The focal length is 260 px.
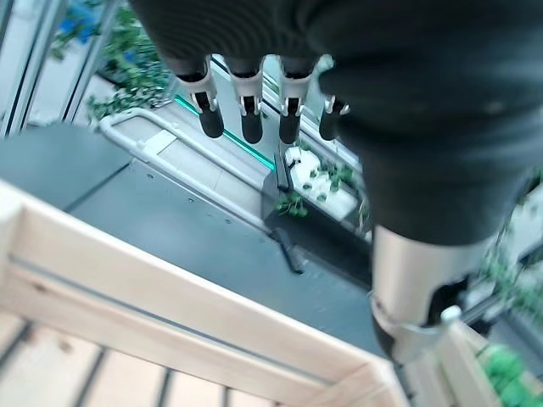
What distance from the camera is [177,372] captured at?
0.272 meters

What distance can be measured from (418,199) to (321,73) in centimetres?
3.7

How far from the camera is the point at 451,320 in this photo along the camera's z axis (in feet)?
0.279

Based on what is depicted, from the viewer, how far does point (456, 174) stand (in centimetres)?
5.5

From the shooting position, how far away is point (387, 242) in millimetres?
76

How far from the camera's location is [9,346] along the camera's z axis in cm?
21.7

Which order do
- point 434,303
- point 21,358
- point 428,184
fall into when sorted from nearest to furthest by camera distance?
point 428,184 < point 434,303 < point 21,358

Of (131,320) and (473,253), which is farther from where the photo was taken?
(131,320)

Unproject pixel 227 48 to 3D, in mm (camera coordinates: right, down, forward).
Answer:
(-14, -48, 76)

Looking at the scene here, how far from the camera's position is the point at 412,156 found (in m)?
0.056

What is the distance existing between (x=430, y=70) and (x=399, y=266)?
0.171 ft

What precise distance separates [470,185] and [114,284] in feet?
0.846

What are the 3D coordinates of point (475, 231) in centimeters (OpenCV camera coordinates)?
(4.8, 0.3, 6.5)

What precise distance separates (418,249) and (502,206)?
2.1 cm

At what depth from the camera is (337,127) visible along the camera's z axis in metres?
0.070

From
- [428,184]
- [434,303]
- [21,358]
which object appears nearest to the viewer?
[428,184]

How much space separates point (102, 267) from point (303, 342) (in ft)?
0.636

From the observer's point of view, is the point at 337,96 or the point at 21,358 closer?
the point at 337,96

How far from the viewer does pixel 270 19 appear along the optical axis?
6.4cm

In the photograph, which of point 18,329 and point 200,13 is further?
point 18,329

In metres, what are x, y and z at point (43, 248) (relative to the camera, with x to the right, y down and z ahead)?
(-0.186, 0.025, 0.211)

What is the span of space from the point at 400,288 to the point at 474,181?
3.9cm

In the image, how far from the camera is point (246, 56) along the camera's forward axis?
0.076m
